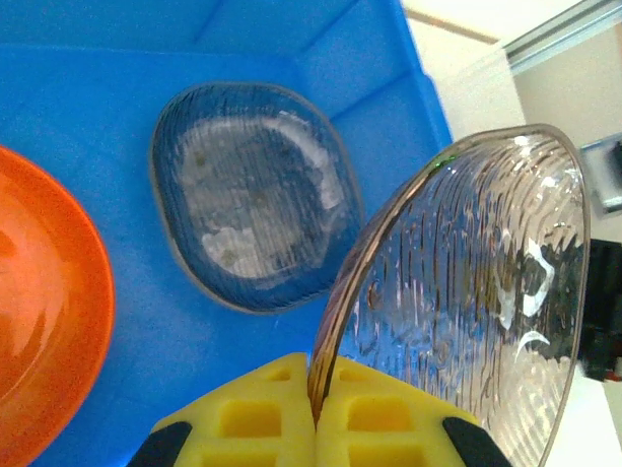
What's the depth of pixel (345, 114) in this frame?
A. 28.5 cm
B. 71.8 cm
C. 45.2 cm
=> A. 28.5 cm
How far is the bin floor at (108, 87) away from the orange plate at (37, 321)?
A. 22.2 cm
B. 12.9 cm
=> B. 12.9 cm
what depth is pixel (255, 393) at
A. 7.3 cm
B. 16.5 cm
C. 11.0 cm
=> A. 7.3 cm
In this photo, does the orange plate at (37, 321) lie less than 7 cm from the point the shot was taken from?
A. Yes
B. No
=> B. No
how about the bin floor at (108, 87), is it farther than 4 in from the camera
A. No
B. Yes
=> B. Yes
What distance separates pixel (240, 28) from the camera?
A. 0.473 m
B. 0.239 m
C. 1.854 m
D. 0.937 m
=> B. 0.239 m
